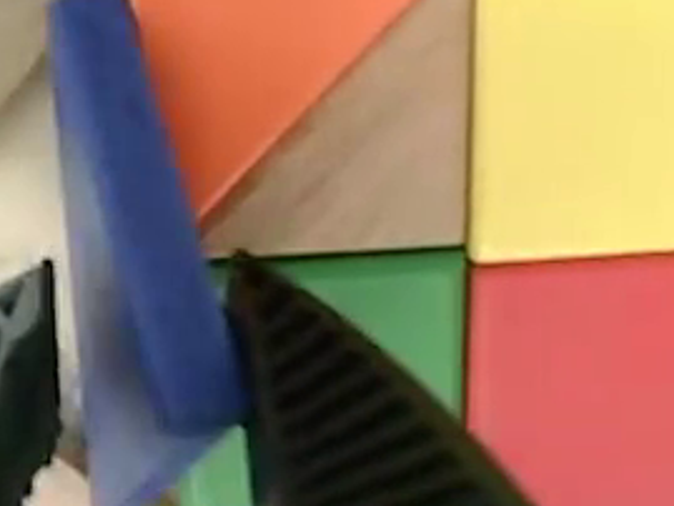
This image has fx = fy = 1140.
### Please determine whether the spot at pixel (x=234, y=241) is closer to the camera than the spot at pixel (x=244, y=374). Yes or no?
No

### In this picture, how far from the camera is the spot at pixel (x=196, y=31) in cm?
Around 12.0 centimetres.

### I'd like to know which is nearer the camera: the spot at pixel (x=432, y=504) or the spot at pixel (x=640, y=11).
The spot at pixel (x=432, y=504), I think.

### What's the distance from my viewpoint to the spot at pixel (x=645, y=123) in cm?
It's about 13.1 centimetres away.

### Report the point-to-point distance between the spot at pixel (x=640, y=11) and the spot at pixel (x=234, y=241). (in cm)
approx 5.0 centimetres

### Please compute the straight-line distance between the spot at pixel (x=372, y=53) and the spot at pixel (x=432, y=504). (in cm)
Straight line: 5.1 centimetres.

